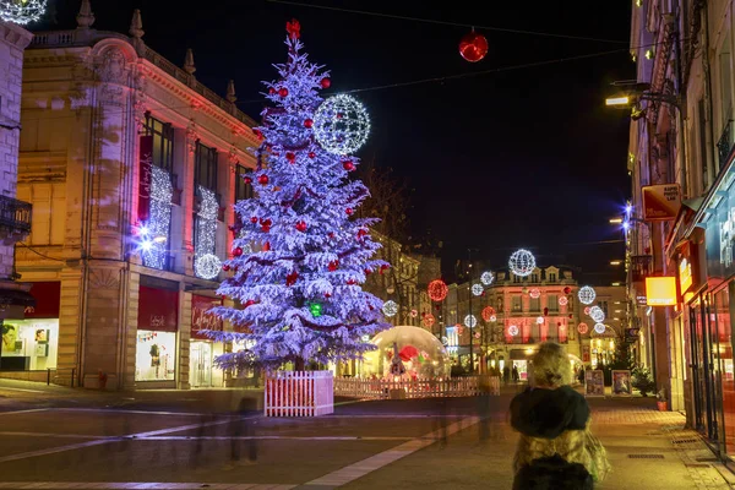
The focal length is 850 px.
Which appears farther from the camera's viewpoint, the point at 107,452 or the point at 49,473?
the point at 107,452

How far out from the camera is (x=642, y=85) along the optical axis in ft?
69.9

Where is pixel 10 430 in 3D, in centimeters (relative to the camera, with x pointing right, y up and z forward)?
(-747, -388, 1772)

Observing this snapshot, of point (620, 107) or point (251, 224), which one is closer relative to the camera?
point (620, 107)

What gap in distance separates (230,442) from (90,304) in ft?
78.2

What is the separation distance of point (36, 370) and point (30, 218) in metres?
8.12

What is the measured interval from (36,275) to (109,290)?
3.53 metres

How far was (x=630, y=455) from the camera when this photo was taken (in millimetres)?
13547

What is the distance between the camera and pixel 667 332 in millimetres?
26797

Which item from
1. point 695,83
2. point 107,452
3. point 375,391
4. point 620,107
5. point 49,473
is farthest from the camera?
point 375,391

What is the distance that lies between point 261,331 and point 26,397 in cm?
941

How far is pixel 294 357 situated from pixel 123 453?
12.0m

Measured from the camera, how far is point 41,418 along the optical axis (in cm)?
2117

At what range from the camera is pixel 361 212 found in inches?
1804

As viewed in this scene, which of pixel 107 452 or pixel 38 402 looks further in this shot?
pixel 38 402

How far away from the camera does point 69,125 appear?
38250mm

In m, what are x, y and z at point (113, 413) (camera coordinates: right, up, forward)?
(-7.00, -4.64, 23.31)

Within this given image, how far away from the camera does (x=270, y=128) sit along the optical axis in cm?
2603

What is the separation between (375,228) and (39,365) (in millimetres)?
26248

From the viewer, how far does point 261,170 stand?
26.0 meters

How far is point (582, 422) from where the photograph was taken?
4953 mm

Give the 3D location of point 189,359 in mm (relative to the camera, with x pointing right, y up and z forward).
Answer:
(-9342, -6003, 44375)

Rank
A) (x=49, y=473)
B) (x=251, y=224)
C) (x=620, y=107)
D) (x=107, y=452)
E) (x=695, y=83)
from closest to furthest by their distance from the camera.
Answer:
(x=49, y=473) < (x=107, y=452) < (x=695, y=83) < (x=620, y=107) < (x=251, y=224)
